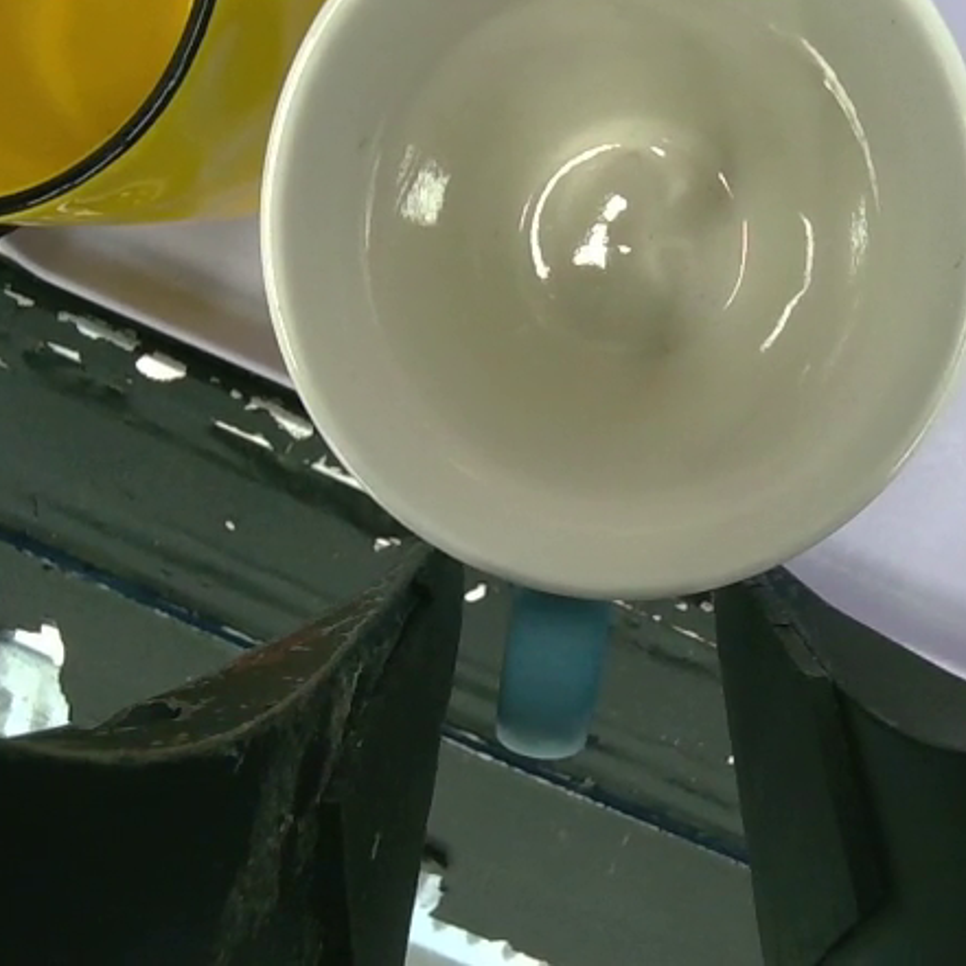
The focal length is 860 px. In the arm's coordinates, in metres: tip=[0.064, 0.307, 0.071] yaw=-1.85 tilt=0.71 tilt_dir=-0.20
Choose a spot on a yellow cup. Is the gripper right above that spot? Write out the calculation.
Yellow cup: pixel (101, 55)
Where the gripper would land: (589, 563)
Offset right in the image ≈ -0.109 m
Offset up in the image ≈ 0.097 m
Image right, in the arm's axes = (cos(yaw), sin(yaw)) = (cos(-1.85), sin(-1.85)) = (-0.276, -0.961)
Image up, in the arm's axes = (-sin(yaw), cos(yaw)) = (0.961, -0.276)
Move = offset right × image right + offset up × image up = -0.109 × (-0.276, -0.961) + 0.097 × (0.961, -0.276) = (0.123, 0.078) m
New position = tip + move = (0.064, 0.307) + (0.123, 0.078) = (0.187, 0.385) m
Length of the move = √(0.123² + 0.078²) = 0.146 m
Lined up (within 0.02 m)? 0.146 ≥ 0.02, so no
